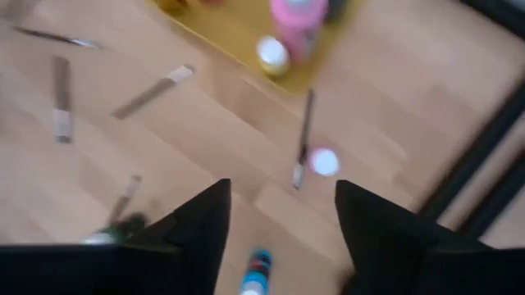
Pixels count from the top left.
1. Does the hand have to go higher or lower in its camera image to point at the pink bottle?
Up
2. In which lateral direction, left or right, does the pink bottle sit relative to the gripper?
Right
3. Teleop check — nudging the hand 400 mm forward, would it still be short of the pink bottle? True or false?
False
